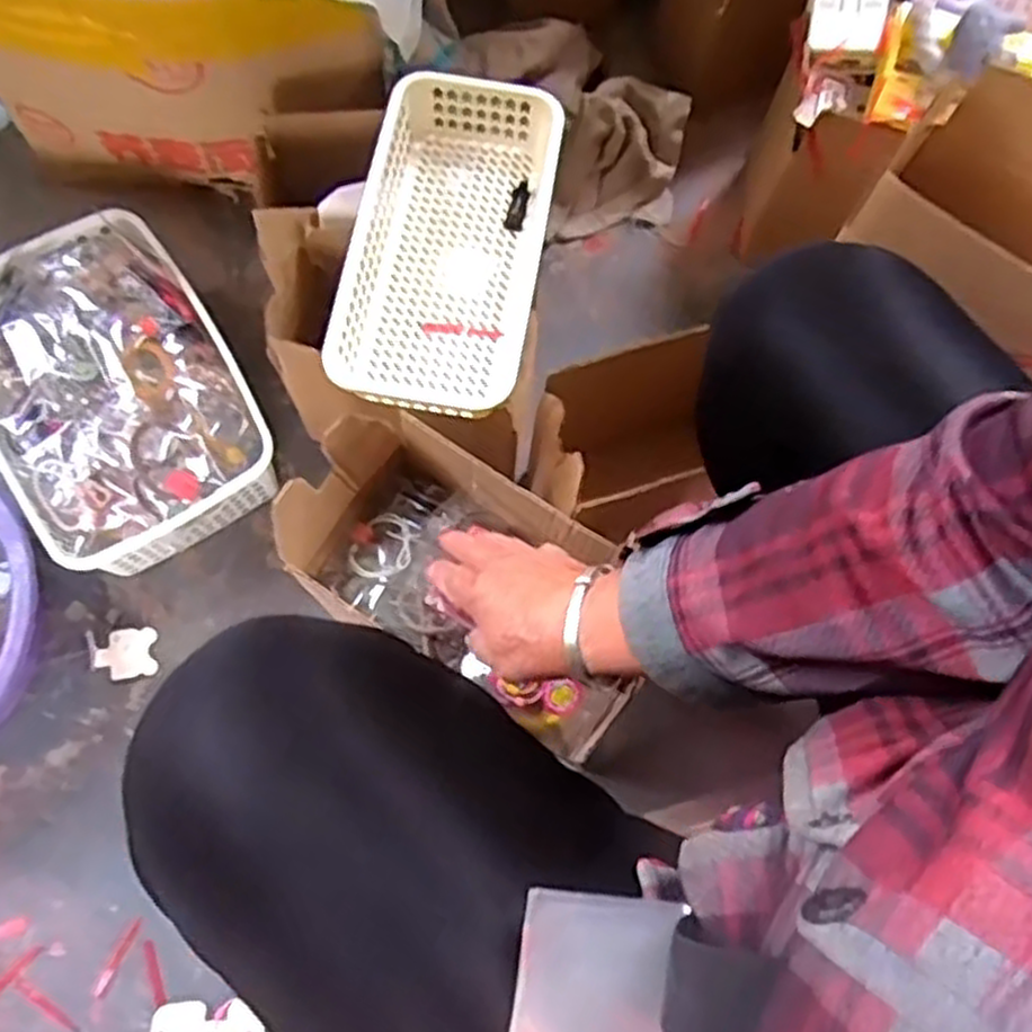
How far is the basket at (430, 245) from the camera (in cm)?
64.4
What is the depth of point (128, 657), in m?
0.737
